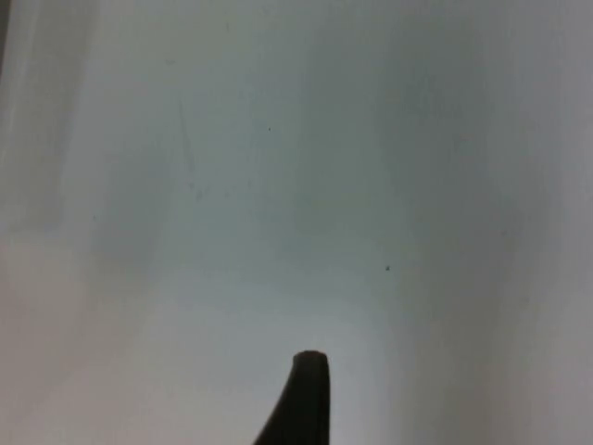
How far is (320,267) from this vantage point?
311 millimetres

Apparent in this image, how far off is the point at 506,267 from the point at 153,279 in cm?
19.3

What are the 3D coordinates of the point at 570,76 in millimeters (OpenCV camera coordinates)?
(143, -85, 297)

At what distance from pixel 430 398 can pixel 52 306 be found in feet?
0.717

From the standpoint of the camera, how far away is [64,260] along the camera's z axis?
32.8 centimetres

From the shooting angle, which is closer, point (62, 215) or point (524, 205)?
point (524, 205)

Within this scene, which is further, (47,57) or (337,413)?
(47,57)

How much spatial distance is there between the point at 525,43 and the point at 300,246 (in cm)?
16.0

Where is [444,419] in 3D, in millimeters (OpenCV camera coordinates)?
(79, 96, 303)

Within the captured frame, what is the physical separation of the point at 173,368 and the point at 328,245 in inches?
4.40

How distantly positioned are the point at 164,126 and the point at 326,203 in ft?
0.335

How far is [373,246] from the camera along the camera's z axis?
1.009 feet

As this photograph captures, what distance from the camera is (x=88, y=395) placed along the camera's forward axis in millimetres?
325

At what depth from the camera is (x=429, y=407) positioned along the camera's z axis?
0.996ft

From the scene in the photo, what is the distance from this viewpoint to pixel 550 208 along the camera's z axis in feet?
0.975

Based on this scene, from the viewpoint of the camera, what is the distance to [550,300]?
29.7 cm

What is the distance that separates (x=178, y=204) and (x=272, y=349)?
0.321 ft

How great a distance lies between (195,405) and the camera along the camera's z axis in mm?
318

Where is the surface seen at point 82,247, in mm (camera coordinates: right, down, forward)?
(-122, 5, 327)

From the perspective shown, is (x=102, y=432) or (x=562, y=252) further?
(x=102, y=432)

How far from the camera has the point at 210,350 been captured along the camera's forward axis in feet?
1.042
